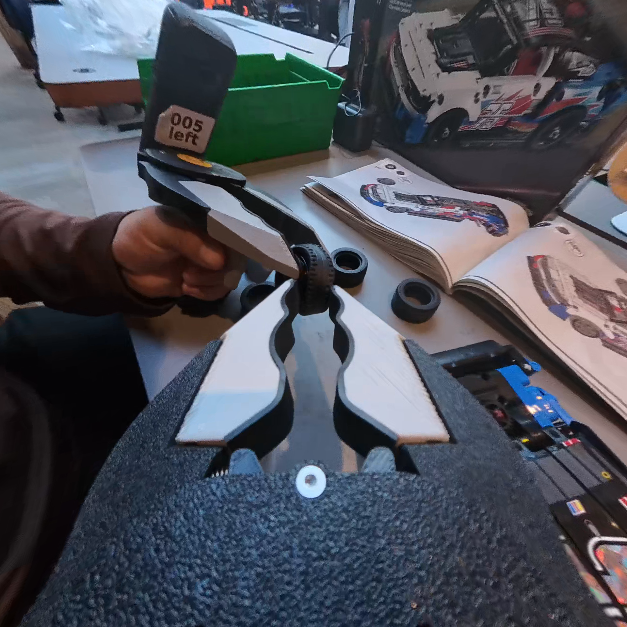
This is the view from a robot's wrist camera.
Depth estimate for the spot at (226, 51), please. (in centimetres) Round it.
17
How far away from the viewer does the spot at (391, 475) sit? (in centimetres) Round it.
5
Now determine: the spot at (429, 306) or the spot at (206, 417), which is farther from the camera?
spot at (429, 306)
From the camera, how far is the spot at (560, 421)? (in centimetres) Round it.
16
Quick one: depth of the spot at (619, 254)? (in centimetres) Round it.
34
